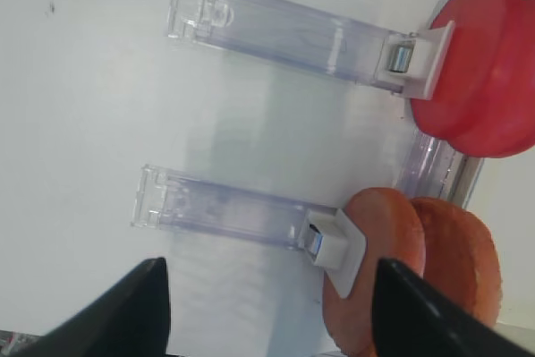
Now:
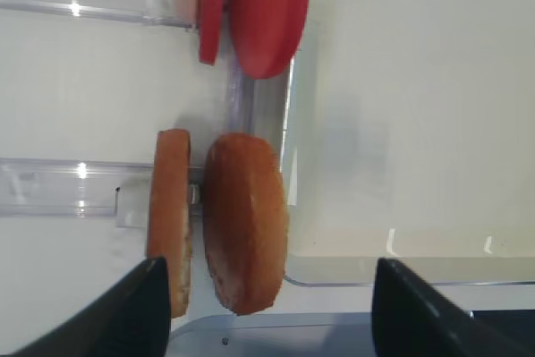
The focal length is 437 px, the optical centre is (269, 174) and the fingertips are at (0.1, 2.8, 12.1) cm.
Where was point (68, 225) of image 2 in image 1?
[247, 249]
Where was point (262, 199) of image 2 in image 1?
[484, 275]
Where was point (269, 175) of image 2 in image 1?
[490, 253]
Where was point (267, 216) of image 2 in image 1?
[486, 291]
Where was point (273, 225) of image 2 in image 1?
[491, 300]
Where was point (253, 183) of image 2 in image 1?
[477, 259]
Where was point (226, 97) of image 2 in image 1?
[410, 156]
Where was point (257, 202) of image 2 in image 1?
[480, 278]
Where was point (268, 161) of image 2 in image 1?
[487, 238]
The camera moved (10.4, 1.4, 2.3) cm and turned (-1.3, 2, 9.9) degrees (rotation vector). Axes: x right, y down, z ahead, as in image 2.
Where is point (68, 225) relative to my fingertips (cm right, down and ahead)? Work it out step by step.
Match in image 1: (247, 249)
Lens distortion: small
Without the rotation = (247, 249) rotated by (1.3, -2, -9.9) degrees = (244, 243)
Disparity in x = 244 − 68 = 176 px
Pixels from centre = 244 − 269 = -25 px
Depth = (focal length × move right − pixels from centre × move ahead) / disparity = (437 × 10.4 − (-25) × 2.3) / 176 = (4544.8 − (-57.5)) / 176 = 4602.3 / 176 = 26.1 cm
Right of the camera = (x − centre x) × depth / focal length = (68 − 269) × 26.1 / 437 = -12.0 cm
Down from the camera = (y − centre y) × depth / focal length = (225 − 174) × 26.1 / 437 = 3.0 cm
Offset = (right, down, depth) − fingertips = (-12.0, 3.0, 26.1) − (0.1, 2.8, 12.1) = (-12.1, 0.2, 14.0) cm
Between the fingers? no
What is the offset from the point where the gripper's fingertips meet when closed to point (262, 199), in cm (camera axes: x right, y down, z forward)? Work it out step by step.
Match in image 1: (484, 275)
Lens distortion: small
Without the rotation = (484, 275) rotated by (1.3, -2, -9.9) degrees = (478, 227)
Disparity in x = 478 − 262 = 216 px
Pixels from centre = 478 − 269 = 209 px
Depth = (focal length × move right − pixels from centre × move ahead) / disparity = (437 × 10.4 − 209 × 2.3) / 216 = (4544.8 − 480.7) / 216 = 4064.1 / 216 = 18.8 cm
Right of the camera = (x − centre x) × depth / focal length = (262 − 269) × 18.8 / 437 = -0.3 cm
Down from the camera = (y − centre y) × depth / focal length = (199 − 174) × 18.8 / 437 = 1.1 cm
Offset = (right, down, depth) − fingertips = (-0.3, 1.1, 18.8) − (0.1, 2.8, 12.1) = (-0.4, -1.7, 6.7) cm
Between the fingers? no
